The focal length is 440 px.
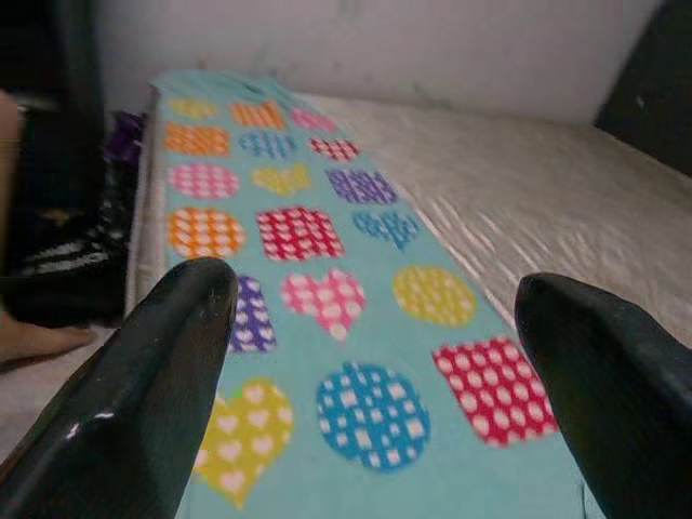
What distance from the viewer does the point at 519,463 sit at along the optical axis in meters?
0.47

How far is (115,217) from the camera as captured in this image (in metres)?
0.92

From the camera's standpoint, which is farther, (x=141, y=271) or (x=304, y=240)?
(x=304, y=240)

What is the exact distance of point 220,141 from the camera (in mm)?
931

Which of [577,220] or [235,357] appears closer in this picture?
[235,357]

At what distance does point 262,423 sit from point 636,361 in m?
0.43

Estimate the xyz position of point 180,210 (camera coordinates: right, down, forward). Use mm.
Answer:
(-271, -76, 701)

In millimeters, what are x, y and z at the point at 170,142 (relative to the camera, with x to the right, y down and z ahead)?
(-358, -231, 876)

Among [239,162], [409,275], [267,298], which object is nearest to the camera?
[267,298]

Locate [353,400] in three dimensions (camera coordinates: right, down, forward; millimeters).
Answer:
(5, 160, 488)

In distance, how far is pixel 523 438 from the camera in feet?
1.62

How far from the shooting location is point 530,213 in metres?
0.99

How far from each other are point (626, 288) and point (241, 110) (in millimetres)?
929

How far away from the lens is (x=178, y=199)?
2.381 feet

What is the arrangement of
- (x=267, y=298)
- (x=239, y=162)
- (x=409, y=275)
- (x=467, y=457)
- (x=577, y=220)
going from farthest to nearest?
(x=577, y=220)
(x=239, y=162)
(x=409, y=275)
(x=267, y=298)
(x=467, y=457)

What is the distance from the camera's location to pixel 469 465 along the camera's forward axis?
45.3 cm

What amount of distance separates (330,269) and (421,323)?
16.0 centimetres

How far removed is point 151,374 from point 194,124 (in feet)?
3.29

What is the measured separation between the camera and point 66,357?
3.009 feet

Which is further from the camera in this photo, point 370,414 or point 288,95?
point 288,95

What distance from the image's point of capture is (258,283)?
0.61 metres

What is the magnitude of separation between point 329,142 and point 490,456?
0.80 meters

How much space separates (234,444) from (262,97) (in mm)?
980
